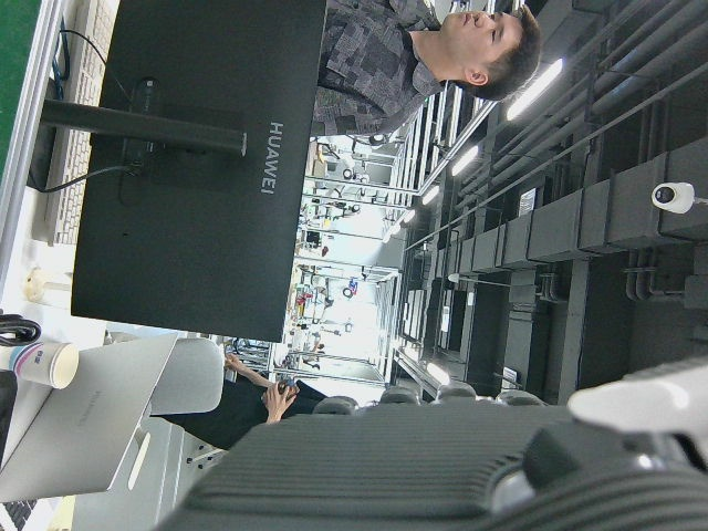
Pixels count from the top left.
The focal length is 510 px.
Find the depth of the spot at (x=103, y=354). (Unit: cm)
90.8
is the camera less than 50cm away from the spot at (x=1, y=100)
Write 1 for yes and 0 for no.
1
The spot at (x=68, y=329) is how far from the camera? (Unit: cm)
89.5
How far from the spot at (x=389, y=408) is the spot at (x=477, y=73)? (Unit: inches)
47.9
